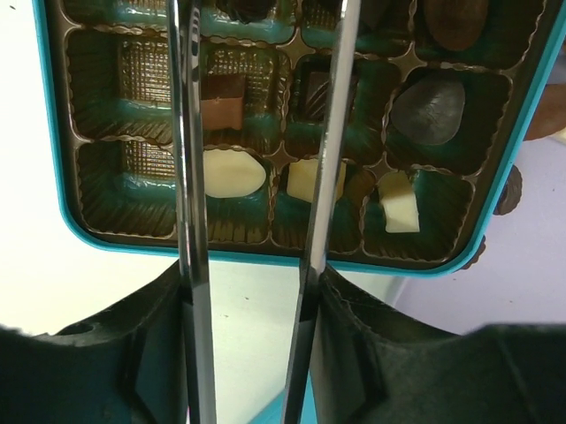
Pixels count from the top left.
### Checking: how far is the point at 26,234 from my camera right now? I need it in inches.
about 8.7 inches

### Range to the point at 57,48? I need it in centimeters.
about 13.3 centimeters

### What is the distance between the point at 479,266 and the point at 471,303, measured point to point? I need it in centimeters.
about 2.9 centimeters

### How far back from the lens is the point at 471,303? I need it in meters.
about 0.259 meters

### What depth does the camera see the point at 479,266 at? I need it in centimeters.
about 24.6 centimeters

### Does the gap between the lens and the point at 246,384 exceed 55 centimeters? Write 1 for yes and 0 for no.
0

